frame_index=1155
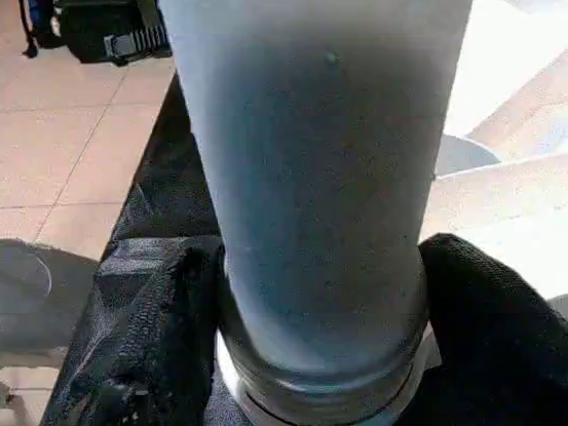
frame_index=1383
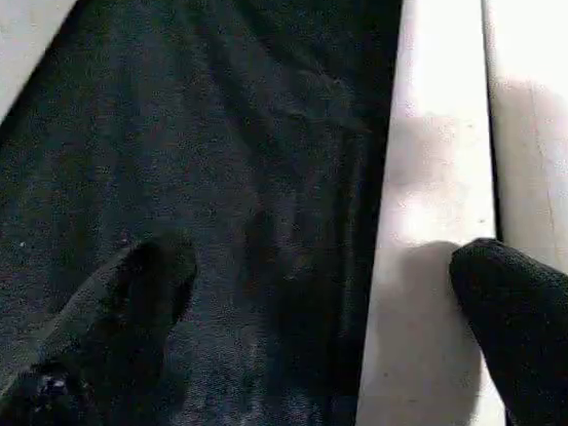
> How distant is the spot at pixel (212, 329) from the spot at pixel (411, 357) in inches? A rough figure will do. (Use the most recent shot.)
3
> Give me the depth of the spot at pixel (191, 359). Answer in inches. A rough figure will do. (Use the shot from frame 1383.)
5
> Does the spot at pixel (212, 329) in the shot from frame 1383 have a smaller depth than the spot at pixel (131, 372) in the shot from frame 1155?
no
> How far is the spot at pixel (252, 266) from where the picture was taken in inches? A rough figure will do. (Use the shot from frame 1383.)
6
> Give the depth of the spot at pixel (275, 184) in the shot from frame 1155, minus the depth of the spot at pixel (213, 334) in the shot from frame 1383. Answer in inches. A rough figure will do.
-3
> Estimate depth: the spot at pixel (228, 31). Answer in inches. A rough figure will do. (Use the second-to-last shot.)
2
